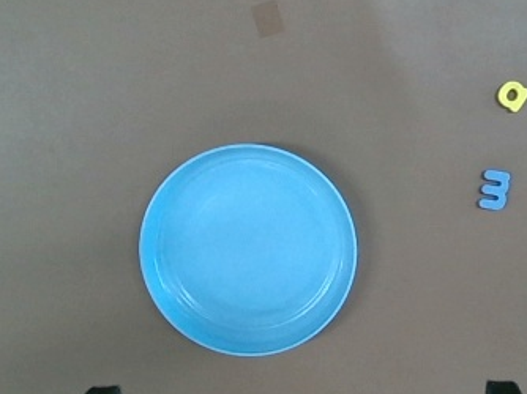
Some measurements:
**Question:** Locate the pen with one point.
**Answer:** Not in this picture.

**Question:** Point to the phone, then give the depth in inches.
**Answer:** Not visible.

